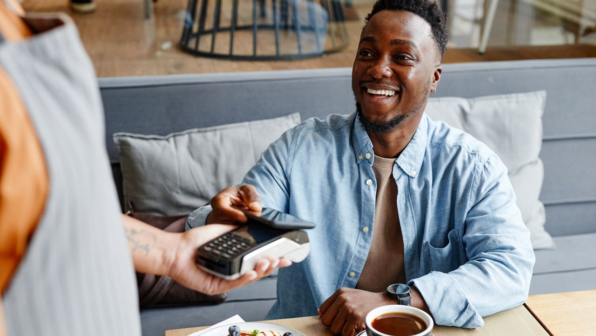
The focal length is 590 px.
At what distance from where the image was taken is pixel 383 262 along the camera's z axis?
4.17 ft

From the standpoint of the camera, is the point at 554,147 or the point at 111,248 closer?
the point at 111,248

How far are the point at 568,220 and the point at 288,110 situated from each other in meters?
1.12

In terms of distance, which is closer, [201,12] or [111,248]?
[111,248]

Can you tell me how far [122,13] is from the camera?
2.36 meters

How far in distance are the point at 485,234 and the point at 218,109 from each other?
3.39ft

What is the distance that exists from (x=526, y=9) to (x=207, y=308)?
2093 millimetres

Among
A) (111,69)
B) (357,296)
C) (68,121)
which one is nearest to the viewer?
(68,121)

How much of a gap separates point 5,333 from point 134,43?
2.15m

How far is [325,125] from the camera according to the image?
4.47 feet

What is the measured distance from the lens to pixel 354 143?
52.1 inches

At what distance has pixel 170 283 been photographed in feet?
5.39

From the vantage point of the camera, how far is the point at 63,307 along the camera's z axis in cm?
44

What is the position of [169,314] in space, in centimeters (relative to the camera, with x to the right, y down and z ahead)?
(-36, 41, 166)

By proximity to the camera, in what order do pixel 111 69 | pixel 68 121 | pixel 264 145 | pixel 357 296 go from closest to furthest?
1. pixel 68 121
2. pixel 357 296
3. pixel 264 145
4. pixel 111 69

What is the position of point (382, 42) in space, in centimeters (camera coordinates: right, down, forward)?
(19, -27, 129)

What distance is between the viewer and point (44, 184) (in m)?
0.42

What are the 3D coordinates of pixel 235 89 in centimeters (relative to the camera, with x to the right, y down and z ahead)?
(-21, -26, 193)

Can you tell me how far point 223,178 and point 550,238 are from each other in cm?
114

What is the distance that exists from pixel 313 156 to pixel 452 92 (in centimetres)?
93

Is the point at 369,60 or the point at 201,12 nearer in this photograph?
the point at 369,60

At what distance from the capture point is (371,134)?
1318mm

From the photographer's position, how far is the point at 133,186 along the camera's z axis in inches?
69.6
